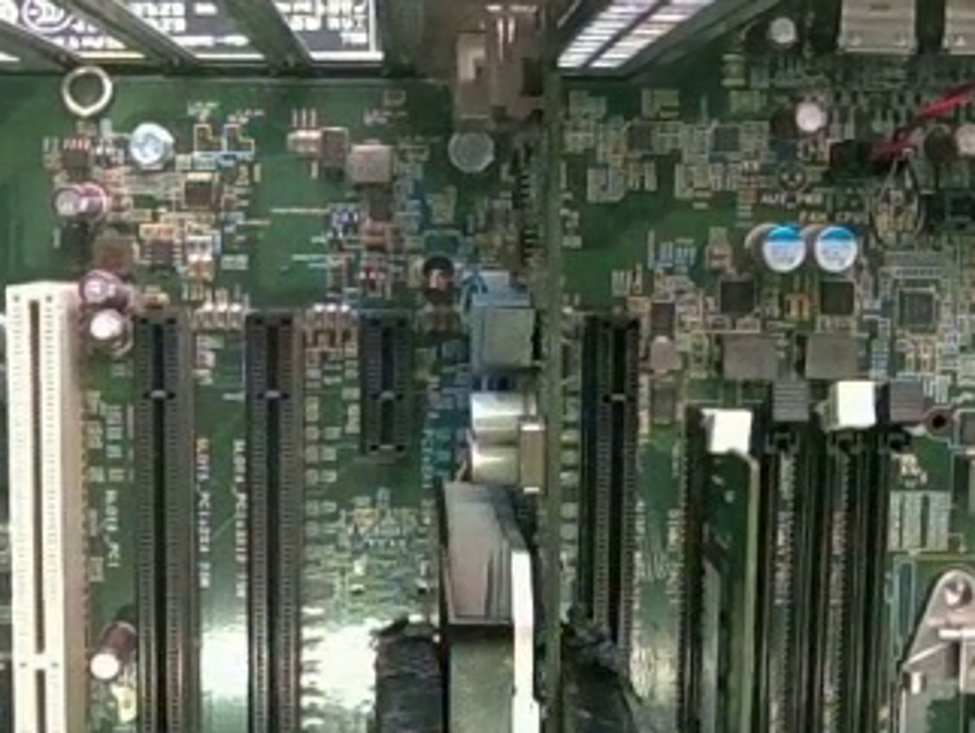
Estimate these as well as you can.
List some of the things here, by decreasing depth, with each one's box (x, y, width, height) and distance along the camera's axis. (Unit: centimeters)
- black expansion slot: [575, 315, 67, 342]; 21.9 cm
- black expansion slot: [357, 312, 58, 142]; 21.9 cm
- silver blue capacitor: [748, 224, 60, 52]; 21.7 cm
- silver blue capacitor: [805, 224, 55, 52]; 21.7 cm

